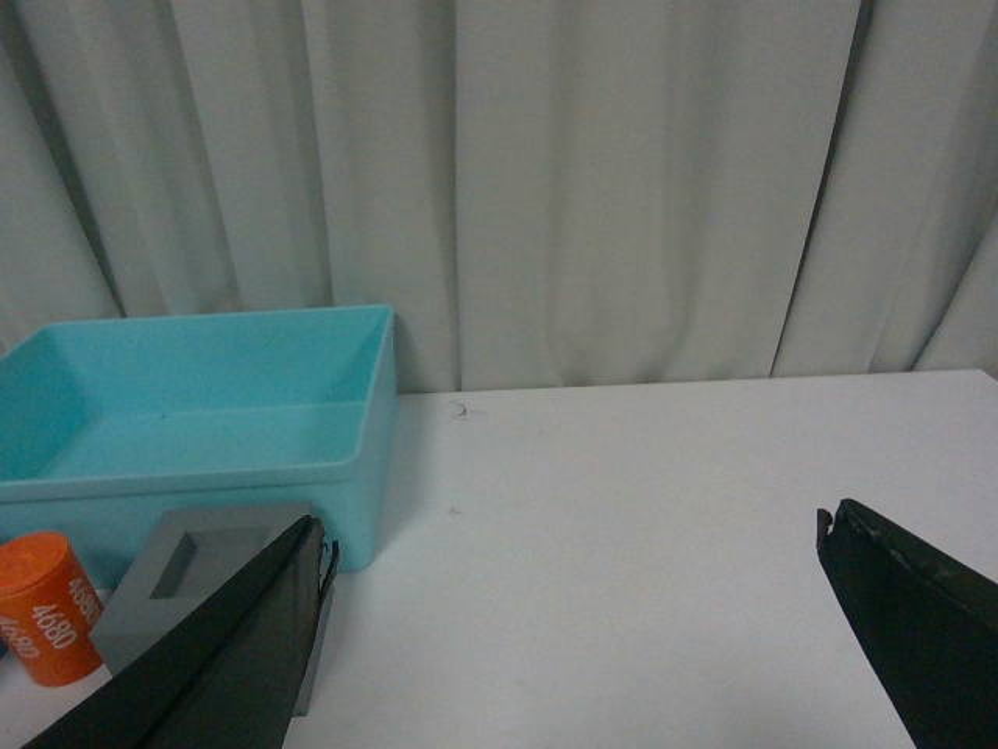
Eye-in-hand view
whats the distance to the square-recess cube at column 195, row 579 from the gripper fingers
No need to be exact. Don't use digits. Thirty-two centimetres
